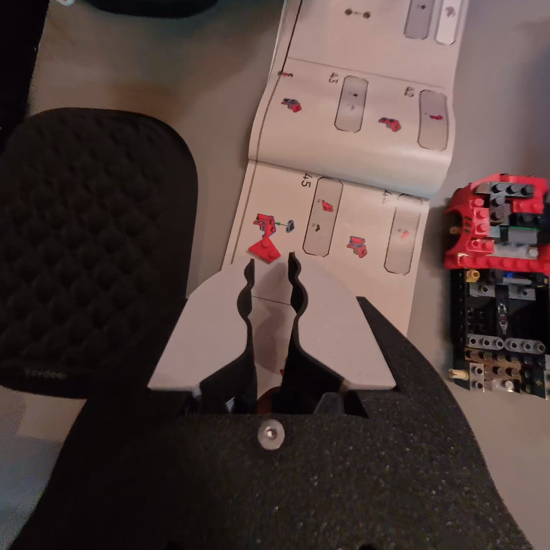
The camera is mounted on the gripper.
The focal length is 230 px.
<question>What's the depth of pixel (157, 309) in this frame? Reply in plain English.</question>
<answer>Looks like 137 mm.</answer>
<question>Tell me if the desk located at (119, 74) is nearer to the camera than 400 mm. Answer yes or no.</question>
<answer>yes</answer>
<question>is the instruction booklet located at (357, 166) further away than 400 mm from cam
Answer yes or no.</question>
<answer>no</answer>
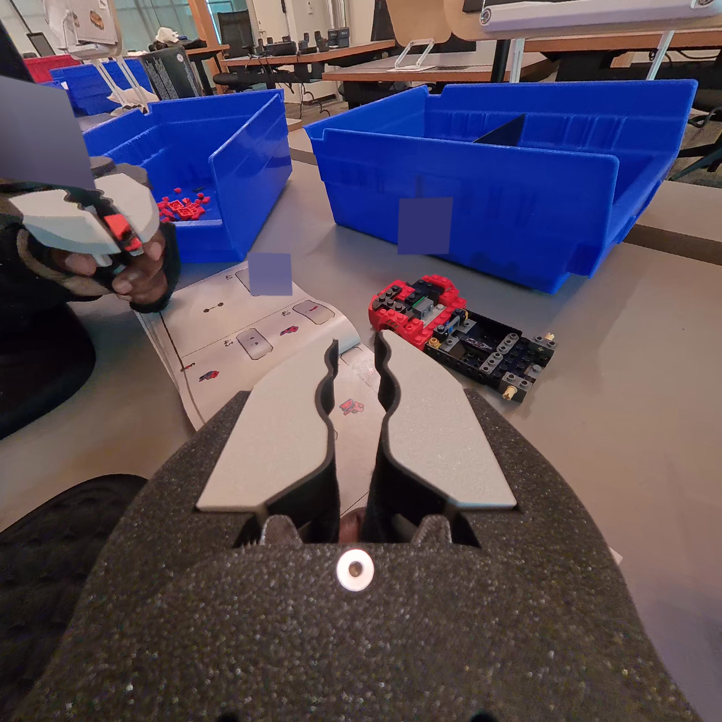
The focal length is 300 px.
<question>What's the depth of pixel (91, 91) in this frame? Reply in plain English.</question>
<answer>Looks like 1130 mm.</answer>
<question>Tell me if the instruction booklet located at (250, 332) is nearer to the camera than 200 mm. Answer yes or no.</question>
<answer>no</answer>
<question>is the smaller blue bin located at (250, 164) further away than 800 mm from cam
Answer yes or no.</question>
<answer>no</answer>
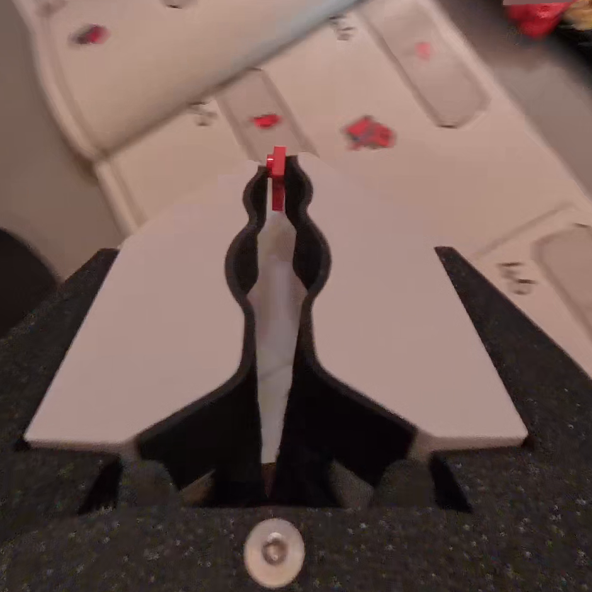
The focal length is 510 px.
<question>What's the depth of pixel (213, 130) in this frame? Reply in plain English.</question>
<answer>Looks like 165 mm.</answer>
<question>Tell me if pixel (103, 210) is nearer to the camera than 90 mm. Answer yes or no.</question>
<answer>no</answer>
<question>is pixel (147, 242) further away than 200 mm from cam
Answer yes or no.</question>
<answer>no</answer>
